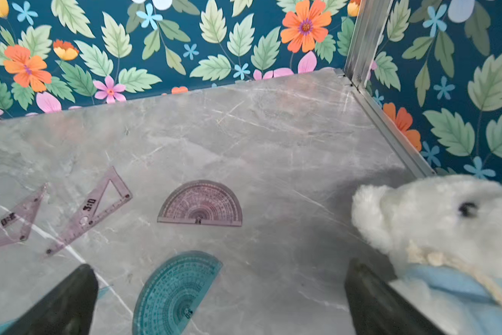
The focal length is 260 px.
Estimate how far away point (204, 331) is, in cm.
22.7
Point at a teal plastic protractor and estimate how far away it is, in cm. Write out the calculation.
Position in the image: (178, 284)
Edge pixels: (142, 289), (190, 318)
Apparent size = sqrt((190 - 142)**2 + (318 - 289)**2) = 56 px
Real size ~ 5.4 cm
Distance from the camera = focal length * real size / apparent size = 260 * 5.4 / 56 = 25.1 cm
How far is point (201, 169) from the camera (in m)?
0.353
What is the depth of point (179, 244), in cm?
28.4
